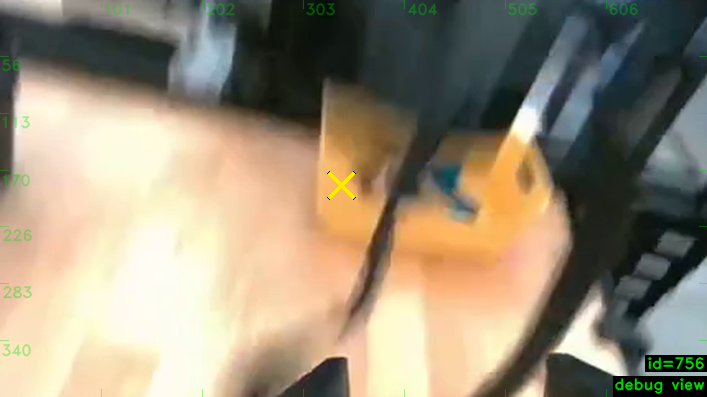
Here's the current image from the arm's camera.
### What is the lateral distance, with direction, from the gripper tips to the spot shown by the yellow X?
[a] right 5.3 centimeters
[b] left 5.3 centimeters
b

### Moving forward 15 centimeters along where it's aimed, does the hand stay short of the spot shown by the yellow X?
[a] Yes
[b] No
a

